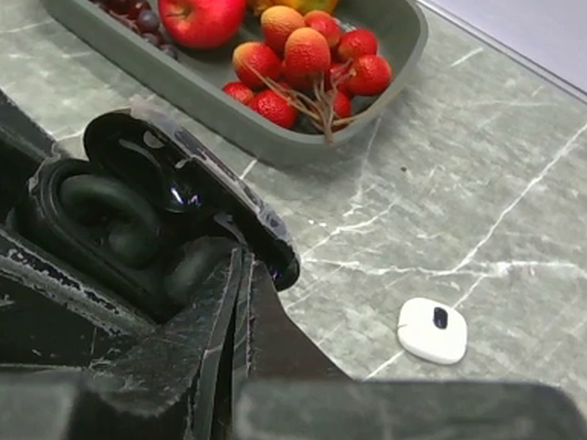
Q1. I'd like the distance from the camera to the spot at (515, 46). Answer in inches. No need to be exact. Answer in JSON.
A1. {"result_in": 29}

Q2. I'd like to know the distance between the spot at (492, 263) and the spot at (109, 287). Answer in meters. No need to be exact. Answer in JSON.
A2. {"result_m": 0.46}

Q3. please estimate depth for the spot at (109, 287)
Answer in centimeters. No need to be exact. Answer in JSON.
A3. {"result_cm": 14}

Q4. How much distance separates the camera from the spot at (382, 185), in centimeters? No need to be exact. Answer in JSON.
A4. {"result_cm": 55}

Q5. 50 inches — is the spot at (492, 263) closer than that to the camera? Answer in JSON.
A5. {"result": true}

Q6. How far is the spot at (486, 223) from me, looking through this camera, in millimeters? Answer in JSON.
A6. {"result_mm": 561}

